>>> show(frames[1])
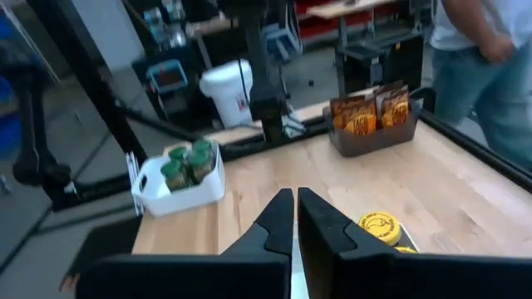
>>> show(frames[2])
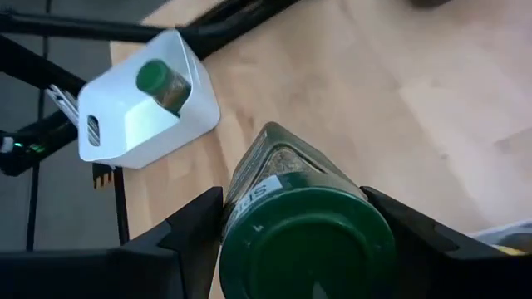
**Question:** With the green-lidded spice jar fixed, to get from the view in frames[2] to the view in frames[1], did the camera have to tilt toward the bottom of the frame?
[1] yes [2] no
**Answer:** [2] no

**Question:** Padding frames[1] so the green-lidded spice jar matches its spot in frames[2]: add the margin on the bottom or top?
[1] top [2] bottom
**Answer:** [2] bottom

